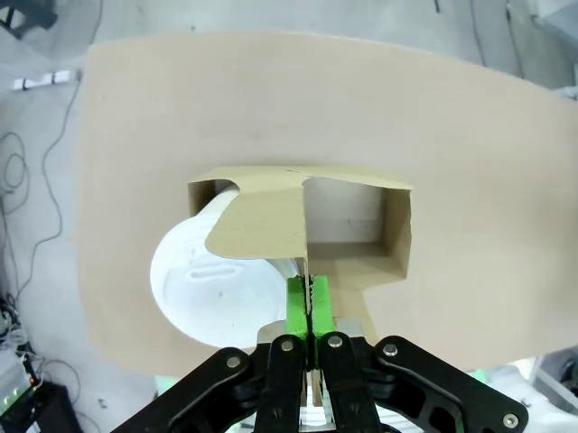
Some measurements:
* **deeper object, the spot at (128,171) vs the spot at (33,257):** the spot at (33,257)
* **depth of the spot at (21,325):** 1.46 m
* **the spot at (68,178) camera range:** 1.37 m
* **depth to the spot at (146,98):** 0.47 m
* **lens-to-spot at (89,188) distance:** 0.49 m
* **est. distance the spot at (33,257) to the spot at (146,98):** 1.56 m
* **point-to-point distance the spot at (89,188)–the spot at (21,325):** 1.77 m
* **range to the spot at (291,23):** 1.29 m
